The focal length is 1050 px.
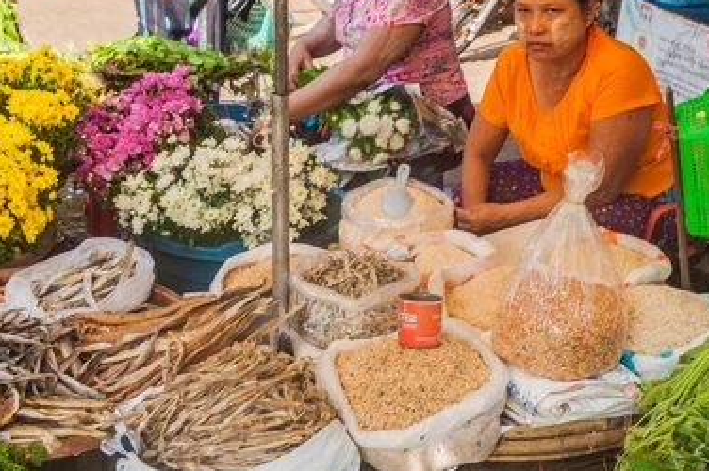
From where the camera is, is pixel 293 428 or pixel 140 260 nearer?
pixel 293 428

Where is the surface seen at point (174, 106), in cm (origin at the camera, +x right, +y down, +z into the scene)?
(-61, -44, 360)

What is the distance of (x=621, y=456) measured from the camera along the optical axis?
2.48 meters

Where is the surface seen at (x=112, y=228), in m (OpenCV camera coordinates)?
(-0.89, -0.02, 3.87)

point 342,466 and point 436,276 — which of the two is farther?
point 436,276

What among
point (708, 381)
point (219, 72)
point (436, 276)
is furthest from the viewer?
point (219, 72)

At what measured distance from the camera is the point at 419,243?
10.6ft

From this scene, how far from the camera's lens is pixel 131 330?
280 centimetres

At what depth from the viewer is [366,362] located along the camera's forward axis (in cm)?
266

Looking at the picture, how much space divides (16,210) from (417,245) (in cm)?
120

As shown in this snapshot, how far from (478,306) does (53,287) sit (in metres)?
1.23

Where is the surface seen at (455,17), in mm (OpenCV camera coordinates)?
(789, -1701, 8194)

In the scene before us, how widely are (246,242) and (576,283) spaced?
1188mm

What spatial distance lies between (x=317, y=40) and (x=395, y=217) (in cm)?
172

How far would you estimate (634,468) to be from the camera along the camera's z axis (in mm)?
2224

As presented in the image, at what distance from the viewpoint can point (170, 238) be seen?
138 inches

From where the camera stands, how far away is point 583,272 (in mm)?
2641

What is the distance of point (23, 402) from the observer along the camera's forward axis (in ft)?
8.37

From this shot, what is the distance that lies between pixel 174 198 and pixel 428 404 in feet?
4.11

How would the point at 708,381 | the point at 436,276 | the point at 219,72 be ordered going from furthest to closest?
1. the point at 219,72
2. the point at 436,276
3. the point at 708,381

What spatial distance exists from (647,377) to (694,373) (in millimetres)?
249

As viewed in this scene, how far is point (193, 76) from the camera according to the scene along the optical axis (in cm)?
388
